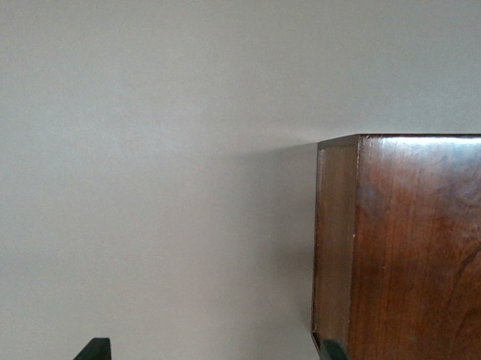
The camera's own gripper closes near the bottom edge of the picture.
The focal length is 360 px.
How far off is the box at (437, 266) from the hand's fingertips in cm? Reply in plain English.
Answer:
Measured from the fingertips, the box at (437, 266) is 34.6 centimetres away.
